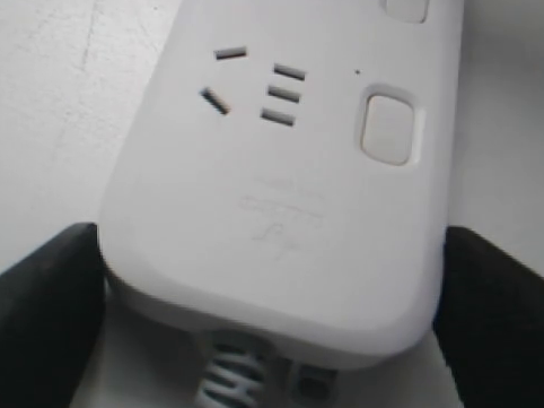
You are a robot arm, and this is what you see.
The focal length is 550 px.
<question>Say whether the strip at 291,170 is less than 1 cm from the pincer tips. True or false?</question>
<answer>false</answer>
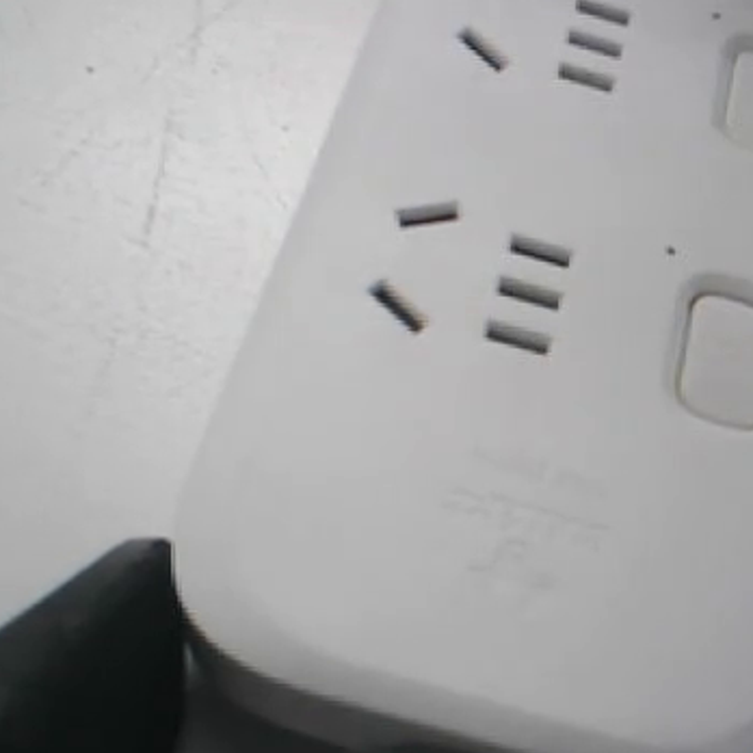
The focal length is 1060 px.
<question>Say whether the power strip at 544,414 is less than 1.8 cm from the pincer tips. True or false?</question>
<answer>false</answer>
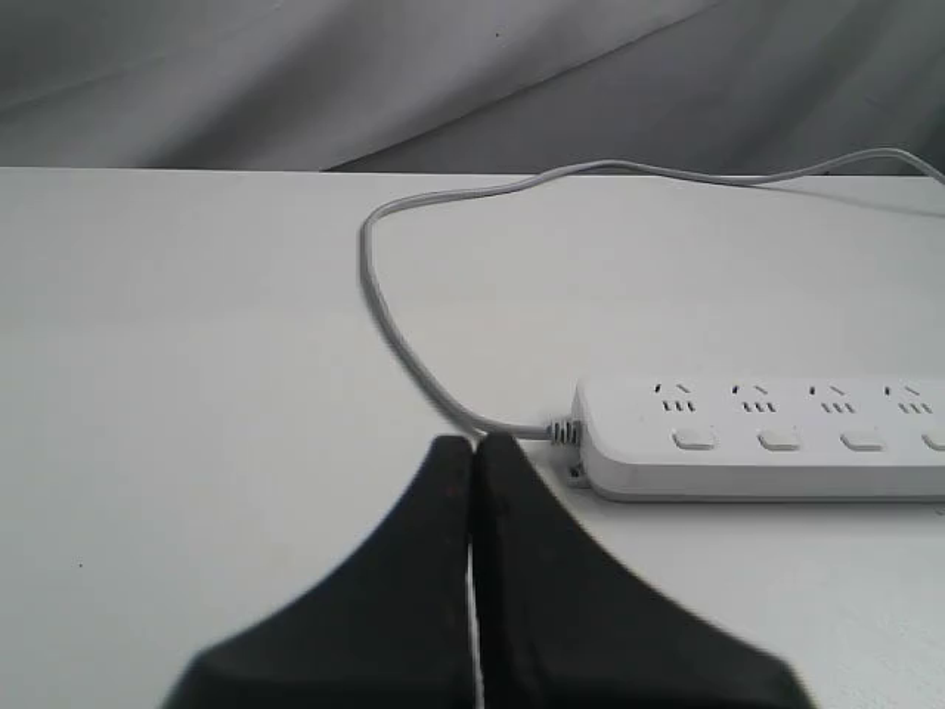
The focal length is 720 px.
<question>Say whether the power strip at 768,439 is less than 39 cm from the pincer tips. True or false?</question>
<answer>true</answer>
